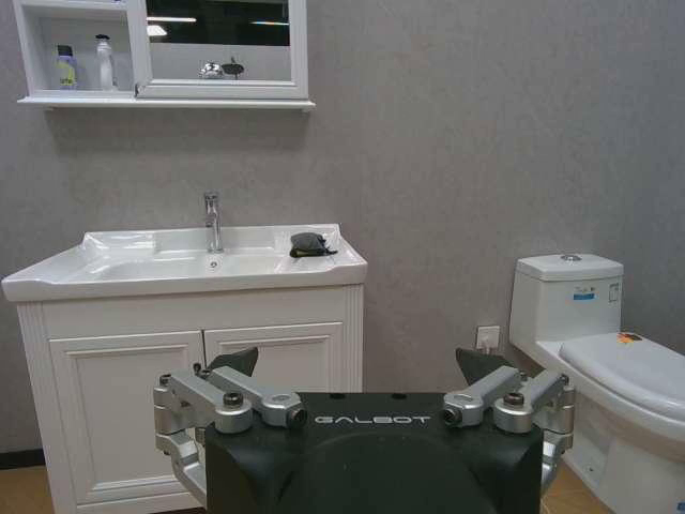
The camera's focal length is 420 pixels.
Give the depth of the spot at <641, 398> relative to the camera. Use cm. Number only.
106.7
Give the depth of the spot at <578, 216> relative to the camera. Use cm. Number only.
155.2
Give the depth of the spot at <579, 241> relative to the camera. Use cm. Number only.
157.4
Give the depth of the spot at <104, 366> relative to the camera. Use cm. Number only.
95.7
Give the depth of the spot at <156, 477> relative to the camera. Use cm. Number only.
104.3
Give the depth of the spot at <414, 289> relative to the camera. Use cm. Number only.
152.2
